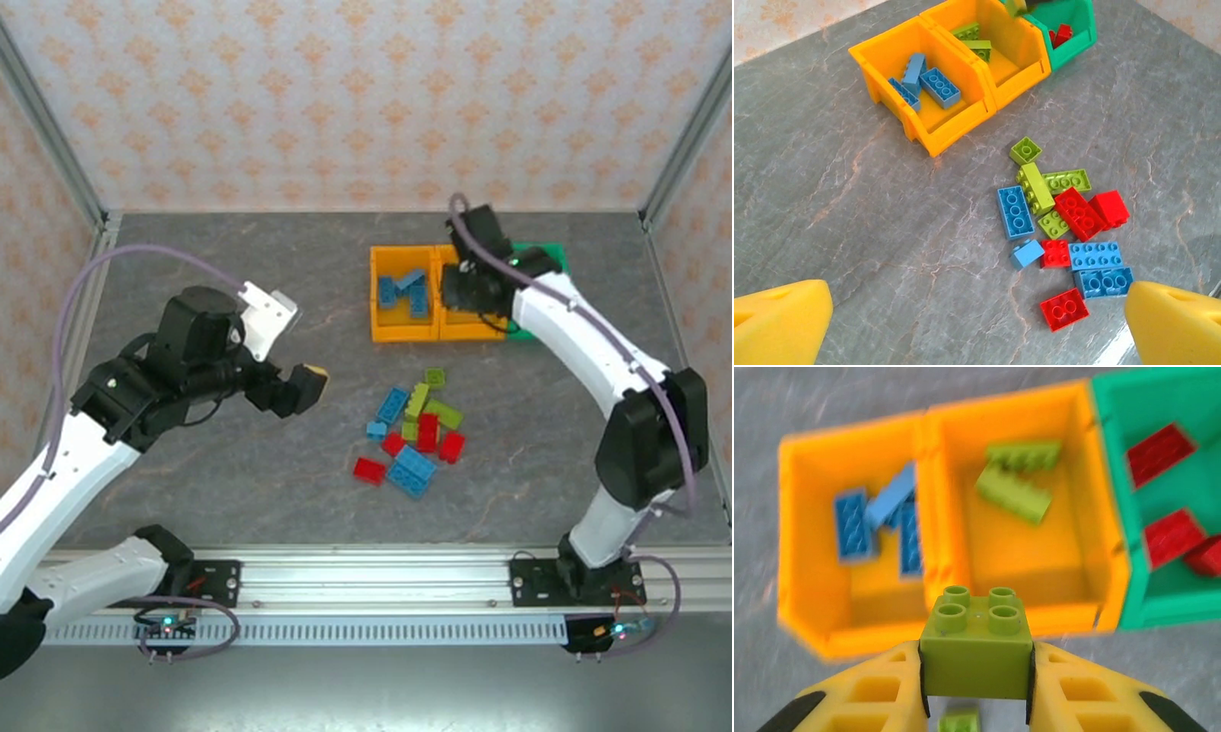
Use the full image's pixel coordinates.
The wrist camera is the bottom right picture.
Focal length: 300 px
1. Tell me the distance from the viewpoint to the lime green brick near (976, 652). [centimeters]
It's roughly 8.3 cm from the lens.
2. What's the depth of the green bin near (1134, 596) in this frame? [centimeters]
19.7 cm.
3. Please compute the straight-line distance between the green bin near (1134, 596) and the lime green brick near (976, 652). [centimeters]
Just about 15.4 cm.
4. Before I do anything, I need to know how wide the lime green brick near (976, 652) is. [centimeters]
3.1 cm
